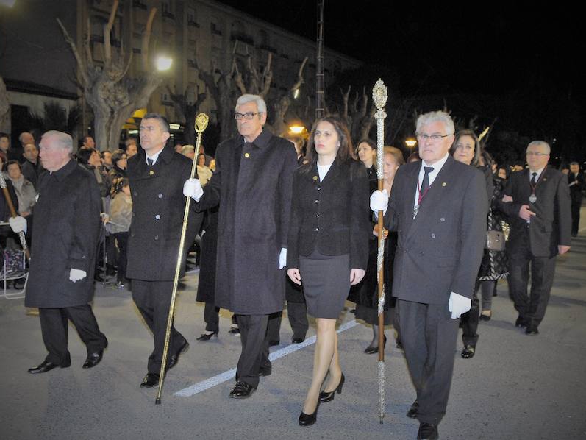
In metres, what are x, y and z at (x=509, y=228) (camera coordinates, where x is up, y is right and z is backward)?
(-0.10, 2.60, -7.28)

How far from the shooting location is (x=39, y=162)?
11.0 metres

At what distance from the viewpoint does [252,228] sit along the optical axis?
15.7 feet

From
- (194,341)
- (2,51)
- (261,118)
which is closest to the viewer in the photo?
(261,118)

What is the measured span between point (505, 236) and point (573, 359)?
1578mm

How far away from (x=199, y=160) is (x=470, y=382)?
7.30 metres

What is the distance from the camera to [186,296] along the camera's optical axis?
848cm

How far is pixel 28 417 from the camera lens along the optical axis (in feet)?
14.3

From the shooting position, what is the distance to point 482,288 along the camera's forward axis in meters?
7.38

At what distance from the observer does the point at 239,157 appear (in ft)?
16.2

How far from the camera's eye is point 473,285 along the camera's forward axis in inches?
155

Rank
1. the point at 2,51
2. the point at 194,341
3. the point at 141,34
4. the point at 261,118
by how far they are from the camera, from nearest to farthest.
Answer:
the point at 261,118, the point at 194,341, the point at 2,51, the point at 141,34

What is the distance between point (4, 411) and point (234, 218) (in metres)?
2.23

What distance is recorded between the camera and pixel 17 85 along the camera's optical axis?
88.0ft

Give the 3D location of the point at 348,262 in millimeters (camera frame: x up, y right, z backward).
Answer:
(-310, 404, -4424)

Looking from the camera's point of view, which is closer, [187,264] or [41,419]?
[41,419]

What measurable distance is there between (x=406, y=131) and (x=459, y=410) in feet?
154

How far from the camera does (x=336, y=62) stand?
62.4m

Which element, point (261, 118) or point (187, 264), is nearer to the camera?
point (261, 118)

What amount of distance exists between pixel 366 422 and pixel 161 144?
9.14 ft

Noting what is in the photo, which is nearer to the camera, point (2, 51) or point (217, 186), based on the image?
point (217, 186)

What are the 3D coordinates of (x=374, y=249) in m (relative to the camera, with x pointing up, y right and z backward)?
(-0.28, 0.79, -5.86)

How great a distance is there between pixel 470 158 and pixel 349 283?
2.11 meters
